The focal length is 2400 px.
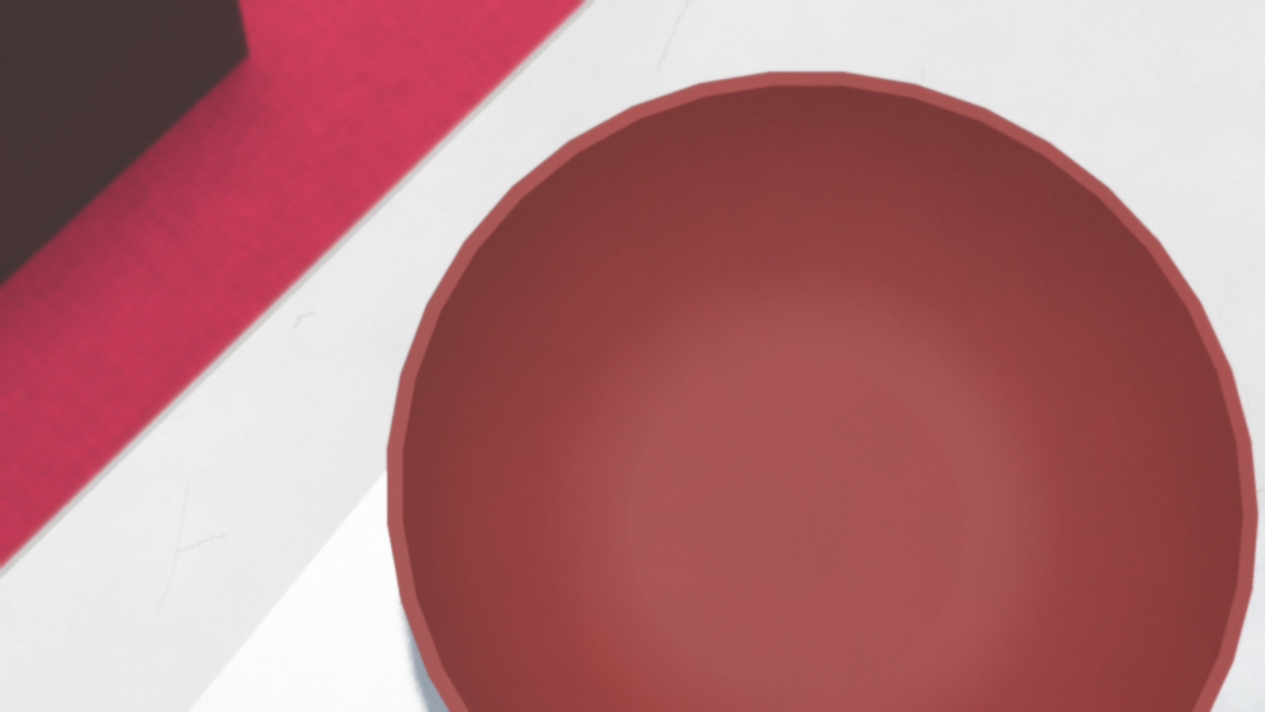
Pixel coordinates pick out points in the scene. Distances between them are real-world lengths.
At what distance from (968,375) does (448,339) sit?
11.1cm

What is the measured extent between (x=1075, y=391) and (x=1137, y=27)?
91 millimetres

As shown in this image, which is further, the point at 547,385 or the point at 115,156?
the point at 115,156

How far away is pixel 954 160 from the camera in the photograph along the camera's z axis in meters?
0.475

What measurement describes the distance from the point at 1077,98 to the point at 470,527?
165 millimetres

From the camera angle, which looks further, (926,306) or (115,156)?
(115,156)

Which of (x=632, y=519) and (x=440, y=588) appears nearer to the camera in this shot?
(x=440, y=588)

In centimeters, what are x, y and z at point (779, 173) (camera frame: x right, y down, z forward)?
(2.9, -3.7, 48.1)

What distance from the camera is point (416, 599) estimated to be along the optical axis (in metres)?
0.433

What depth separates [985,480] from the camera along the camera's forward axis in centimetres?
48.9

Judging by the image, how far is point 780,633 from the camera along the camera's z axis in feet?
1.567

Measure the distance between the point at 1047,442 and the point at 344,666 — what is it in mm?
148

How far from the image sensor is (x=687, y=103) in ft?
1.517

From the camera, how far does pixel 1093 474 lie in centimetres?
47.9

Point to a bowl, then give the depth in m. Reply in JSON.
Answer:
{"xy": [818, 425], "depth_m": 0.489}

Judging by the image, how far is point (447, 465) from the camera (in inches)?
17.94

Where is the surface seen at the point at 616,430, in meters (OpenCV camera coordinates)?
(-0.003, 0.015, 0.485)

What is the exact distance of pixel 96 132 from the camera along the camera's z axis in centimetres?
120.8
